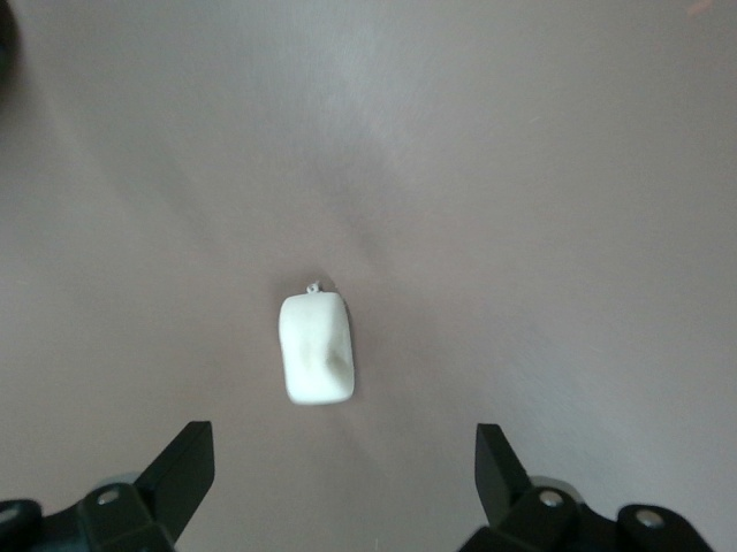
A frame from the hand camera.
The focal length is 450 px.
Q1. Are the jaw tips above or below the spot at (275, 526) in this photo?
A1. Above.

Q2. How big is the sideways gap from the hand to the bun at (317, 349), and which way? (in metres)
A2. 0.020 m left.

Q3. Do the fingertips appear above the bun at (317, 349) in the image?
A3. No.

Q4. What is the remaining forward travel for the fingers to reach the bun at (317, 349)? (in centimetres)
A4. 8.2 cm.

